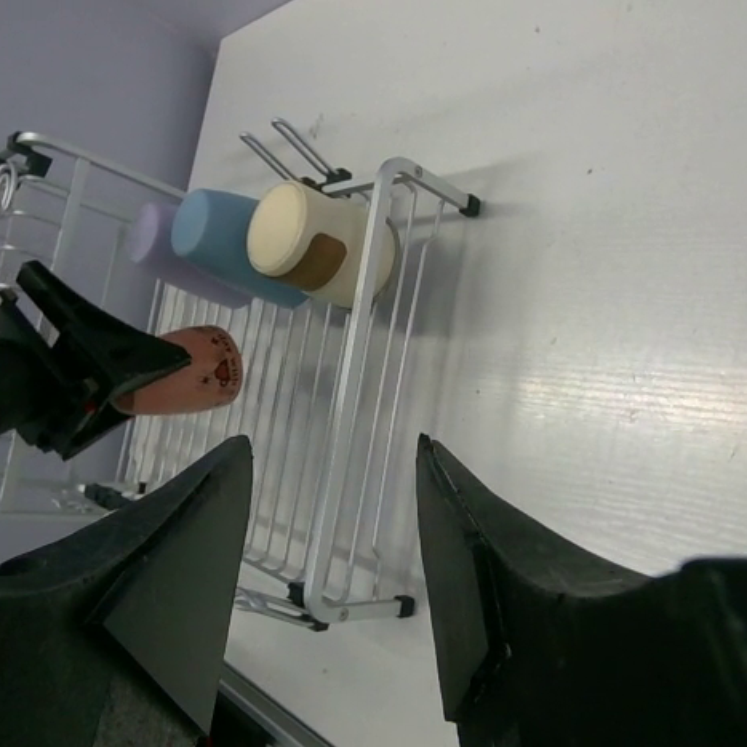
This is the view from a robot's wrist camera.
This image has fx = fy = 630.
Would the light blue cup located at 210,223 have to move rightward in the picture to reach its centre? Yes.
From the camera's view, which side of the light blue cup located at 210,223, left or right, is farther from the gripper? Left.
